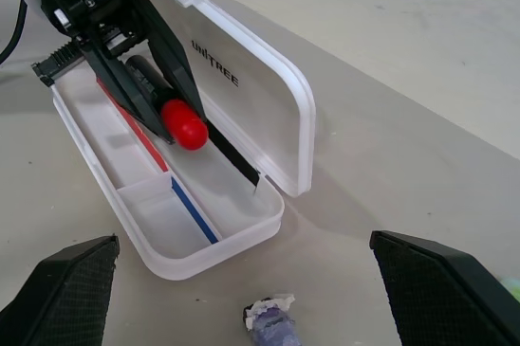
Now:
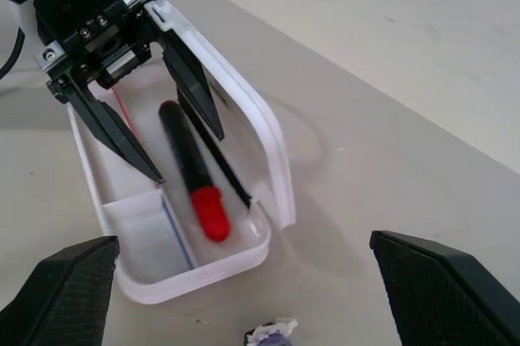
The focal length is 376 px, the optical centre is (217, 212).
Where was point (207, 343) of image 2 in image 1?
[208, 319]
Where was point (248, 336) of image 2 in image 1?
[246, 311]
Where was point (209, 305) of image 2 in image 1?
[210, 283]
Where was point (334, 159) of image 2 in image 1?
[332, 141]
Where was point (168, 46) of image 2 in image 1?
moved
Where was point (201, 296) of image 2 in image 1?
[202, 274]
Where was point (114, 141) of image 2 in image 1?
moved
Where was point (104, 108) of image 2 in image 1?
moved
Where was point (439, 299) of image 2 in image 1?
on the gripper
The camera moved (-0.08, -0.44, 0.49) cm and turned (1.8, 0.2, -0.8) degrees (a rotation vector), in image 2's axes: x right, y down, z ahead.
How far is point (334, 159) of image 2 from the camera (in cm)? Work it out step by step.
In image 1: (332, 141)
Lens distortion: small
Corrected for the turn = (332, 141) rotated by (-1.8, -0.2, 0.8) degrees = (331, 155)
Disparity in y = 155 - 159 = -4 px, too small to triangulate
Depth ≈ 28.1 cm
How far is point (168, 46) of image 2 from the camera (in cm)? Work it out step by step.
In image 1: it moved, so can't triangulate
Depth ≈ 18.8 cm
